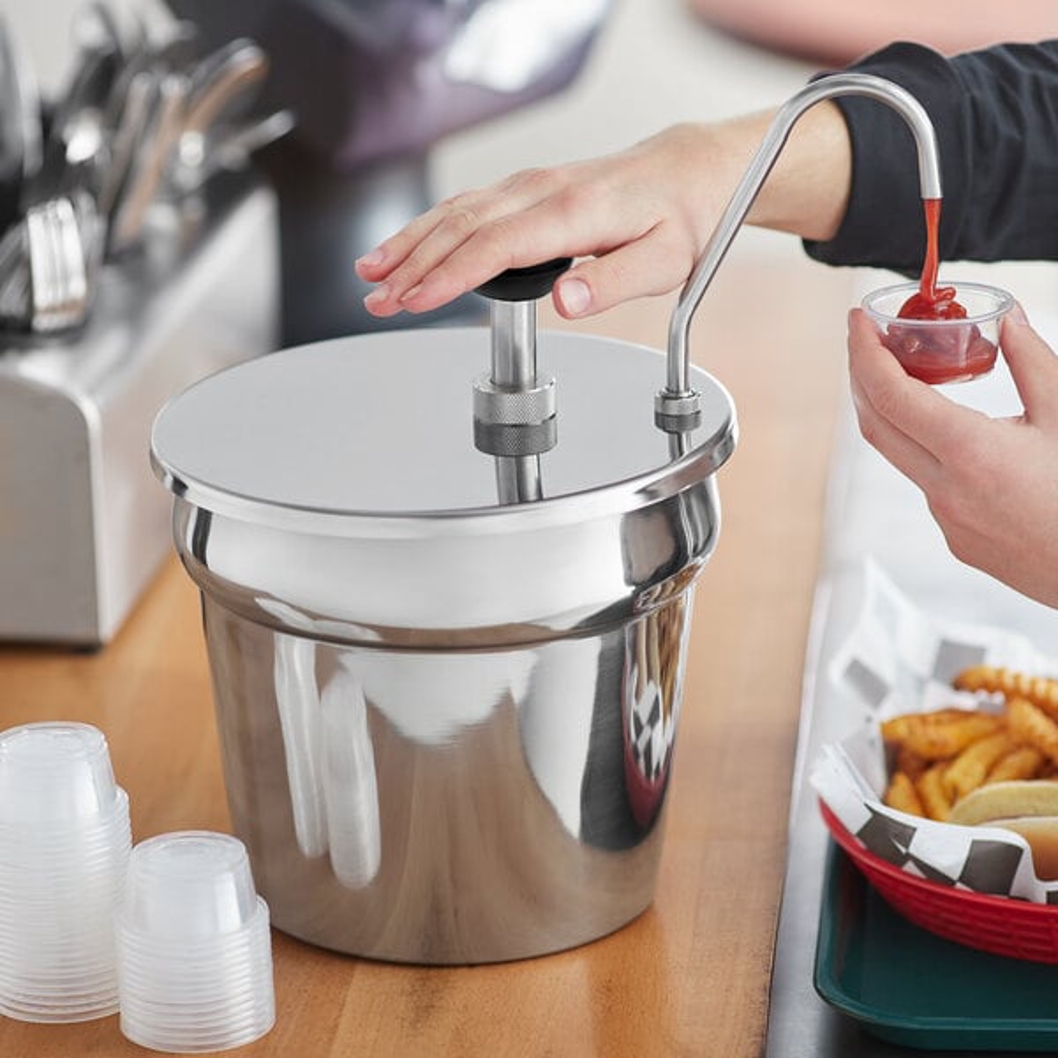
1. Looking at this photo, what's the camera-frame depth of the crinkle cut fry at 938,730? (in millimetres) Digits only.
1418
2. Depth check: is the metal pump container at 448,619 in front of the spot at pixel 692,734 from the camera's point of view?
yes
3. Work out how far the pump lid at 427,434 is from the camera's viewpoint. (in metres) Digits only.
1.316
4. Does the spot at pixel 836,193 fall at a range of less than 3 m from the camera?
yes
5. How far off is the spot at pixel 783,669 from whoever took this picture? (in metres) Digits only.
1.647
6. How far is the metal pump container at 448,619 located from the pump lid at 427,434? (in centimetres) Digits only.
10.5
